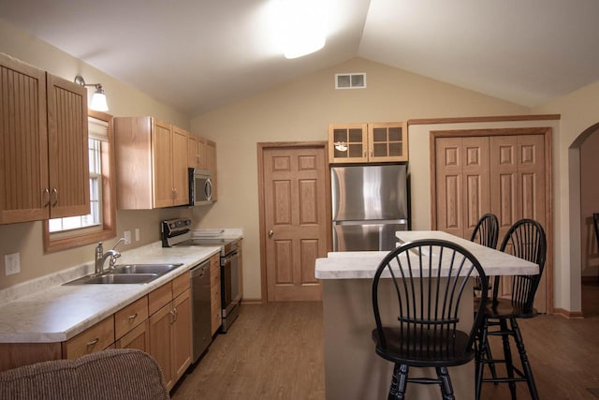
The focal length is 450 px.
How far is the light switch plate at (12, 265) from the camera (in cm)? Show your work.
Edges: (12, 253), (12, 275)
Physical size ~ 11.5 cm
Size in pixels = 275 - 253 = 22 px
Distance from the camera = focal length * physical size / size in pixels = 450 * 11.5 / 22 = 235.2 cm
